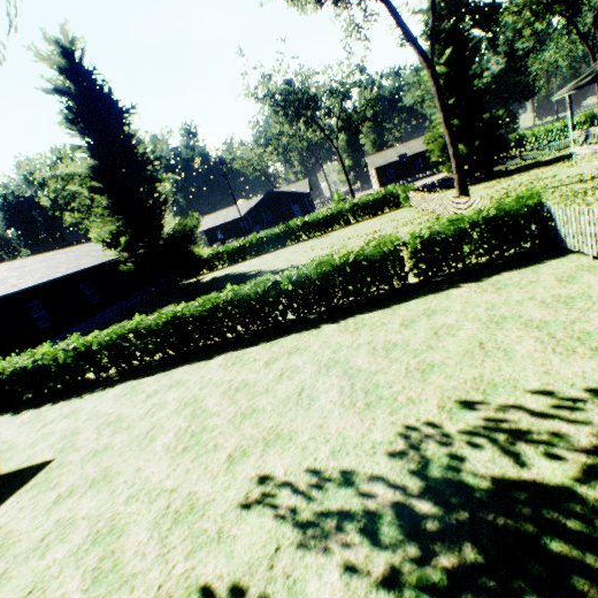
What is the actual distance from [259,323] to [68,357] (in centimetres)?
777

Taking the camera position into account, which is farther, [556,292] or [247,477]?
[556,292]

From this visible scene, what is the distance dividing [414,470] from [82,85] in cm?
3271

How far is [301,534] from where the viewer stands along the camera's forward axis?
4.73 m

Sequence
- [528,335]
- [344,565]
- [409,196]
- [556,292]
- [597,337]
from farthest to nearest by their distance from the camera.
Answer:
[409,196] → [556,292] → [528,335] → [597,337] → [344,565]

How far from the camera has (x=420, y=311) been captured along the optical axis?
34.4 feet

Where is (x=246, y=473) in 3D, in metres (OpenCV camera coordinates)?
(-0.92, 3.06, 6.28)

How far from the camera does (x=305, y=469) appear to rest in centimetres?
588

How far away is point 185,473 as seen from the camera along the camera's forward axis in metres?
6.88

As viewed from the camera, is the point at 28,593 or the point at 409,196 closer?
the point at 28,593

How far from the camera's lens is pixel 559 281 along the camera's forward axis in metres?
9.29

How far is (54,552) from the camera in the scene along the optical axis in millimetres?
5993

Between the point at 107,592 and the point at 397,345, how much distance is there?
7.09 m

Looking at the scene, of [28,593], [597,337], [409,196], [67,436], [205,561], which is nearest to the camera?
[205,561]

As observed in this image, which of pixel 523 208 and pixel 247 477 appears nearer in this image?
pixel 247 477

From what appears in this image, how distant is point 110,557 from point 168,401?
5.10 m

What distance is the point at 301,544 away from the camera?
458 centimetres

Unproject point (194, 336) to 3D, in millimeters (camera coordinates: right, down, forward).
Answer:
(-3900, 1440, 13730)

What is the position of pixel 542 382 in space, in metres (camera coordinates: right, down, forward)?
(3.99, 1.39, 5.97)

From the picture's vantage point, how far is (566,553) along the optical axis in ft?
11.5

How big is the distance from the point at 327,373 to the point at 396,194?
103 feet

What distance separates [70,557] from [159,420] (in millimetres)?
3826

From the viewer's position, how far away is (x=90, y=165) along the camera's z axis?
28871mm
